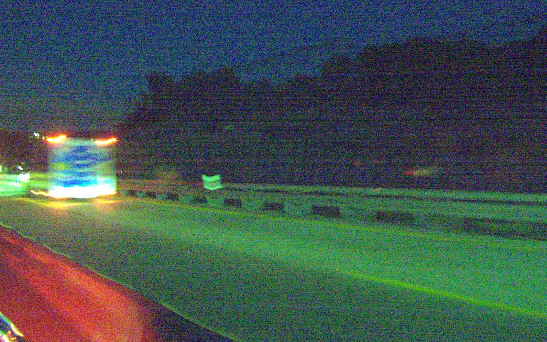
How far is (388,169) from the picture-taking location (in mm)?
53573

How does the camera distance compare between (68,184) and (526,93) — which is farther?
(526,93)

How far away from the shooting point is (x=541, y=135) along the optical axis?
2040 inches

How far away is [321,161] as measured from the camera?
201 feet

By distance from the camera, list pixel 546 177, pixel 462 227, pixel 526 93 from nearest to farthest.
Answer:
pixel 462 227 → pixel 546 177 → pixel 526 93

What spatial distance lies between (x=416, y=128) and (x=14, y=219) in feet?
232

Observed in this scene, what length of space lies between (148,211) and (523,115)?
73475 mm

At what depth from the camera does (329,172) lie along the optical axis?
196 ft

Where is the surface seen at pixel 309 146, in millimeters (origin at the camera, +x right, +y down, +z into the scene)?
(7040, -4757, 63133)

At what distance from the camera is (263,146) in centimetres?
7097

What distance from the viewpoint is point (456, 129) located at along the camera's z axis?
64443 millimetres

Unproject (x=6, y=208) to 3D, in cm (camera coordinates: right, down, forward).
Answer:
(-1096, 148, 1287)

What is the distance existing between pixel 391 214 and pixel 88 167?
11588mm

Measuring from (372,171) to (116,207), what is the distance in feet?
157

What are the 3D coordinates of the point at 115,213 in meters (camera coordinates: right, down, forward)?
(-5.62, 1.45, 11.31)

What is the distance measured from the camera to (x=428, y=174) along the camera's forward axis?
49.8 meters

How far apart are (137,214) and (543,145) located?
195 ft

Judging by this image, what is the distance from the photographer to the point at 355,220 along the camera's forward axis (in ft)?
29.0

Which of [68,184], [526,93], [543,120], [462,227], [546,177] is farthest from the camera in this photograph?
[526,93]

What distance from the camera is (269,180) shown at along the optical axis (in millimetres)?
69139

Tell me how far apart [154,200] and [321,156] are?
4859 centimetres

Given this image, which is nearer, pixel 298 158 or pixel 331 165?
pixel 331 165
